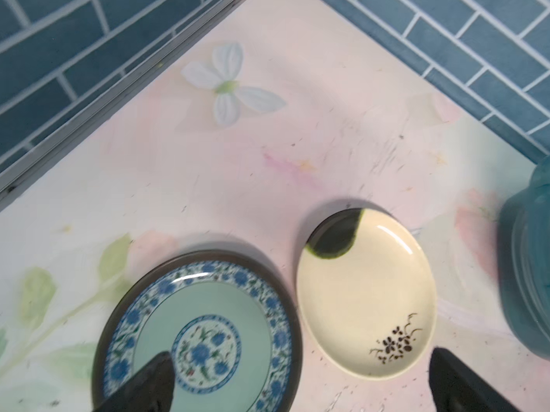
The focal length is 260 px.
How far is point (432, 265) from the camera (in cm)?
31.1
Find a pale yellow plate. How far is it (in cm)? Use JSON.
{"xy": [366, 291], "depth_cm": 27.4}
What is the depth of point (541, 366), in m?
0.309
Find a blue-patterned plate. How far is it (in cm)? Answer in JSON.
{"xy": [208, 309], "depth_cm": 22.6}
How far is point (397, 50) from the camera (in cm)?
41.0
